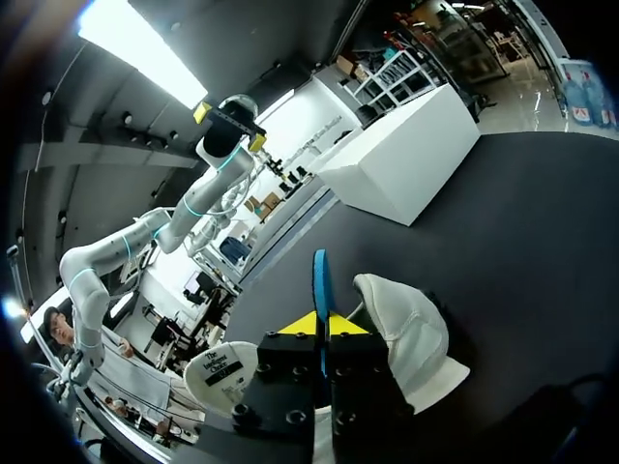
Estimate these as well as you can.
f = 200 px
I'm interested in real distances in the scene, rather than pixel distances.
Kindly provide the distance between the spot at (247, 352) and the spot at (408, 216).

Approximately 30.4cm.

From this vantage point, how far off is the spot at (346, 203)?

Approximately 63.3cm.

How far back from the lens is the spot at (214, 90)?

Approximately 272.0cm.

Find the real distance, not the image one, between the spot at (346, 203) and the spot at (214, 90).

Approximately 409.1cm.

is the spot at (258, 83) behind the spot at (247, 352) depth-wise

Yes.

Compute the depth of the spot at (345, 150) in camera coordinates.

Approximately 53.8cm.

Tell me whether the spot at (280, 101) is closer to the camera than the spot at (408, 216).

No.

